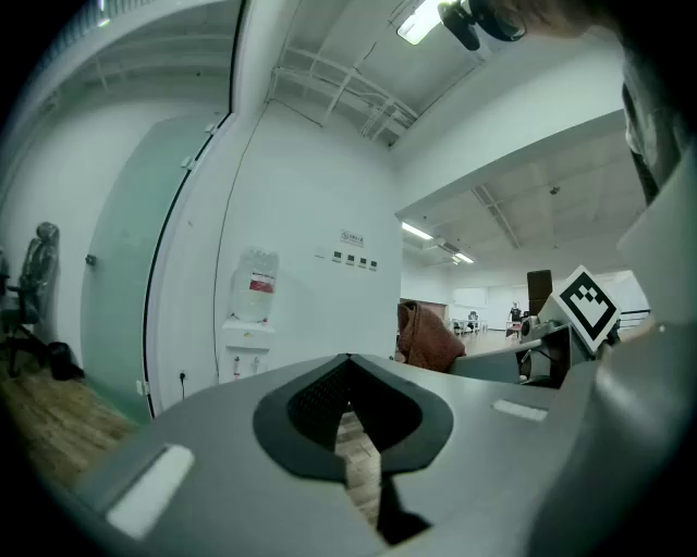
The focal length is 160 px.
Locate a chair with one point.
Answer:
(32, 285)

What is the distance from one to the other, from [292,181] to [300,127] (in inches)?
28.36

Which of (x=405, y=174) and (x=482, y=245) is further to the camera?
(x=482, y=245)

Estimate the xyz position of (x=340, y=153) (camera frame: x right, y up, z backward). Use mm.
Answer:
(-77, 1302, -1517)

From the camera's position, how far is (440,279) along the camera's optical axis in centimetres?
539.5

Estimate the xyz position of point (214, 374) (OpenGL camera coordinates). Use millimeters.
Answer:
(-931, -694, -855)

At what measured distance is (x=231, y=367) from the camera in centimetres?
72.5

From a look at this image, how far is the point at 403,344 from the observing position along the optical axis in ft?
0.496

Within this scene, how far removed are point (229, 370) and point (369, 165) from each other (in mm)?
2240

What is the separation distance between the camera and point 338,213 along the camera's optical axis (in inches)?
56.61

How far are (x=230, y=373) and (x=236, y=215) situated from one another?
104.1 centimetres

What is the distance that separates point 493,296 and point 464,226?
345.6cm

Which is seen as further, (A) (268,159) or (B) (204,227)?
(A) (268,159)

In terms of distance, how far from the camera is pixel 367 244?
1.557 metres

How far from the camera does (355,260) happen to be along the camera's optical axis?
147.8 centimetres

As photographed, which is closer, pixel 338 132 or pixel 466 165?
pixel 466 165

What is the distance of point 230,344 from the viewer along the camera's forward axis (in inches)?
28.27

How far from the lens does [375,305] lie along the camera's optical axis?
1.539m
